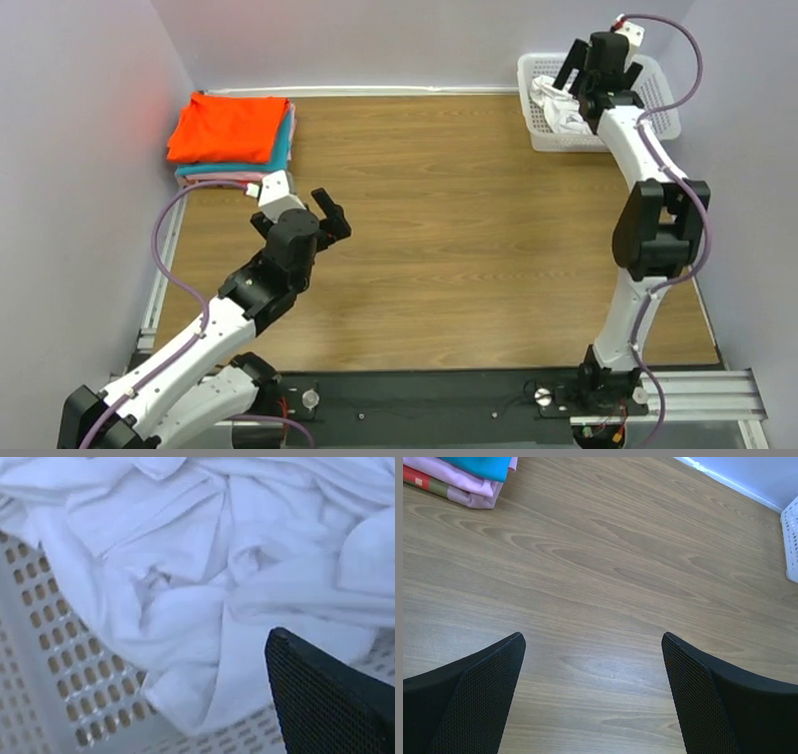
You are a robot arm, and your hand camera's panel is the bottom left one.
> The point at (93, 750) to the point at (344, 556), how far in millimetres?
Roughly 182 millimetres
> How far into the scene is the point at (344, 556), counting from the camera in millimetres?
Roughly 299 millimetres
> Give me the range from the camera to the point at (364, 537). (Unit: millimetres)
Roughly 301 millimetres
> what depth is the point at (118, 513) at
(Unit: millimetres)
Roughly 319 millimetres
